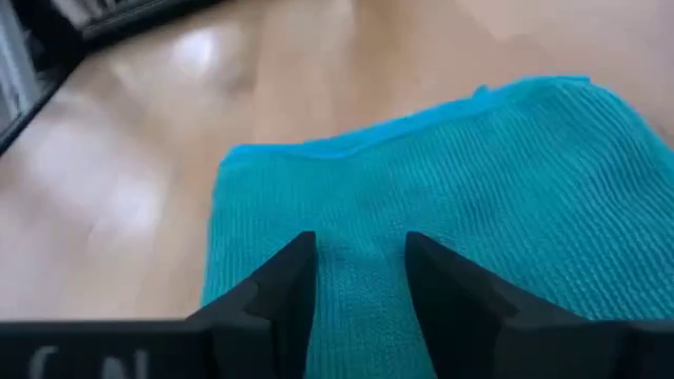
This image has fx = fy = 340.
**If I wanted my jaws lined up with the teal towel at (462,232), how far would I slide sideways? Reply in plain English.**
To be in line with the teal towel at (462,232), the fingertips should slide 3.0 centimeters right.

